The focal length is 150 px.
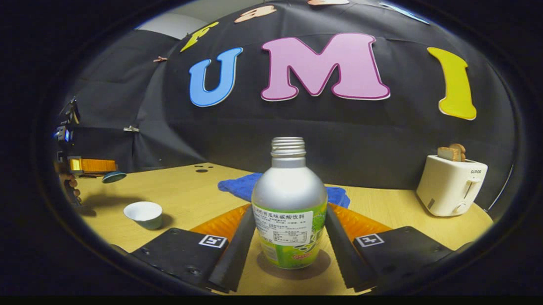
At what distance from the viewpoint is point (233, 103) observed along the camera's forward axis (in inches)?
20.01

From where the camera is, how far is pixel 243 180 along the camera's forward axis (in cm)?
40.2

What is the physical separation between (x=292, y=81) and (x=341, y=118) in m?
0.195

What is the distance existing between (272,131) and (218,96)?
0.276 meters

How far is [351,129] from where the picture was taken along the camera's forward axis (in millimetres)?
381

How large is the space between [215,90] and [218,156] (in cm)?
32.5

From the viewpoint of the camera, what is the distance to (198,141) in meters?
0.656

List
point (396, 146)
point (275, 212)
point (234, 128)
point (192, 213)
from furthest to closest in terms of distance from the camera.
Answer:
point (234, 128) → point (396, 146) → point (192, 213) → point (275, 212)

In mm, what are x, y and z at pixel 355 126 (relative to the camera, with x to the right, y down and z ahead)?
(236, -87, 374)

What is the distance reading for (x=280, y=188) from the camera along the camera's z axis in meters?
0.109

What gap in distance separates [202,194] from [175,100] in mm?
523

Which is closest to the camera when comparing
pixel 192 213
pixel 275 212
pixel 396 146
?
pixel 275 212

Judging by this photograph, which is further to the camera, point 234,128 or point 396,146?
point 234,128

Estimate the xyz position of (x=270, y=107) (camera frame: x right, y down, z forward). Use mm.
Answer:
(-6, -162, 461)

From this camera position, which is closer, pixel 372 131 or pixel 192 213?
pixel 192 213

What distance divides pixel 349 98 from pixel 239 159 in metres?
0.469

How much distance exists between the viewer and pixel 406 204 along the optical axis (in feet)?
0.745

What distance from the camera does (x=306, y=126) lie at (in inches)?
17.21

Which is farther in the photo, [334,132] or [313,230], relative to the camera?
[334,132]

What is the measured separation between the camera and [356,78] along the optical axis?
316mm

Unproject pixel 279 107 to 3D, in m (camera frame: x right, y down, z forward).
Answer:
(0.022, -0.159, 0.450)

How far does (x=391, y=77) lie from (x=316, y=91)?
253 millimetres

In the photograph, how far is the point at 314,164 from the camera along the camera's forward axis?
1.545 ft
